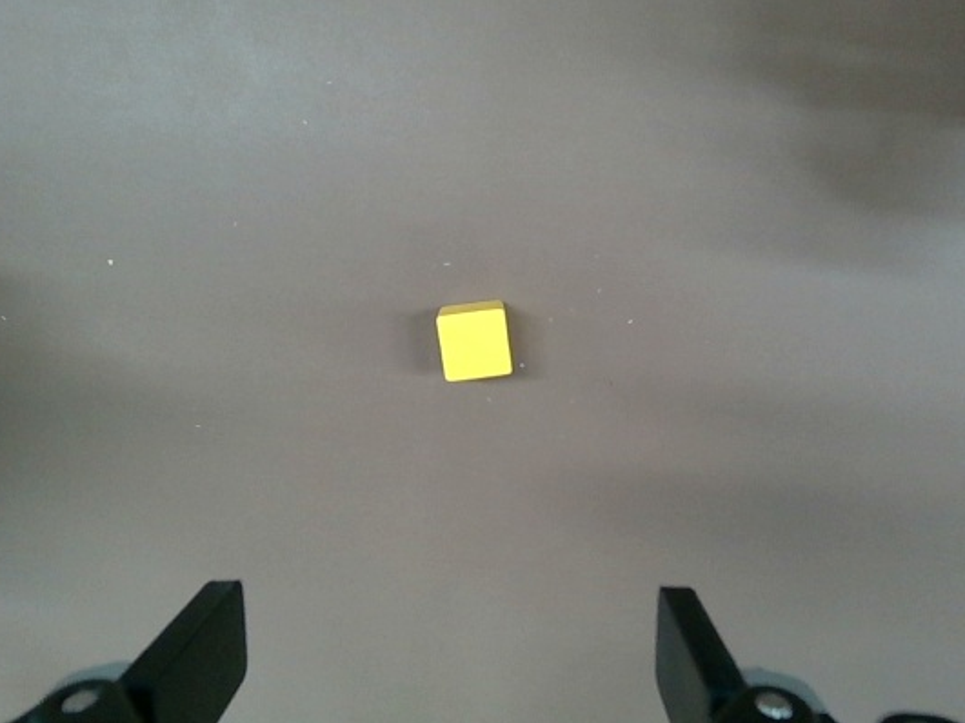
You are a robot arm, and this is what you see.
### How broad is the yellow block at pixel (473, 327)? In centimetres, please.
4.9 cm

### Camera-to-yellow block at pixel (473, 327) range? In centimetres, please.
50.8 cm

